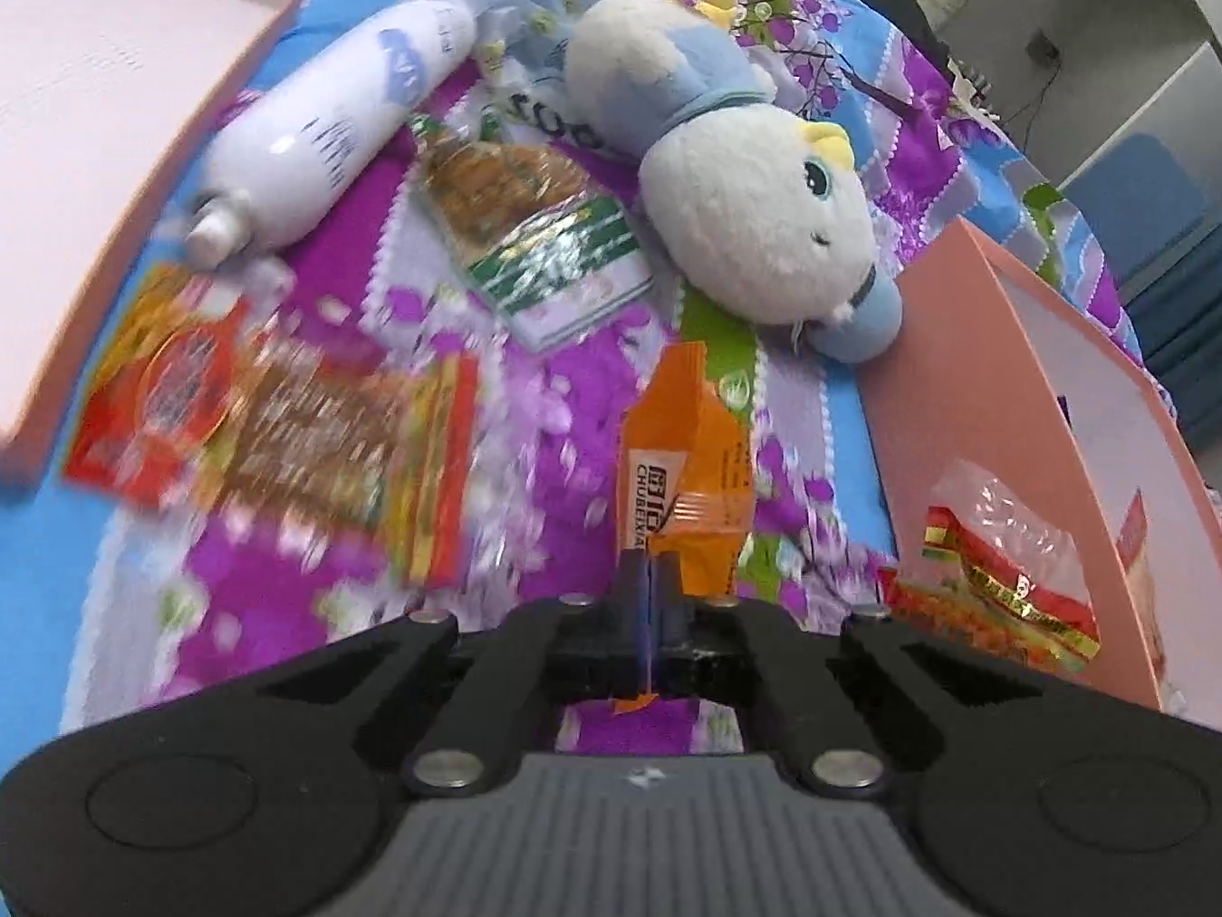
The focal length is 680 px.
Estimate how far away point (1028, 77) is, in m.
1.782
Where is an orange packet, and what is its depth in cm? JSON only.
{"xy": [684, 480], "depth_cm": 17.0}
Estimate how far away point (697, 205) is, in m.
0.316
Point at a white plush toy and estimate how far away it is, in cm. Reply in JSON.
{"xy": [754, 197], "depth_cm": 31.1}
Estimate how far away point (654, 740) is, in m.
0.205
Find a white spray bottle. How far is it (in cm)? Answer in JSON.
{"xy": [276, 169], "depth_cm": 21.5}
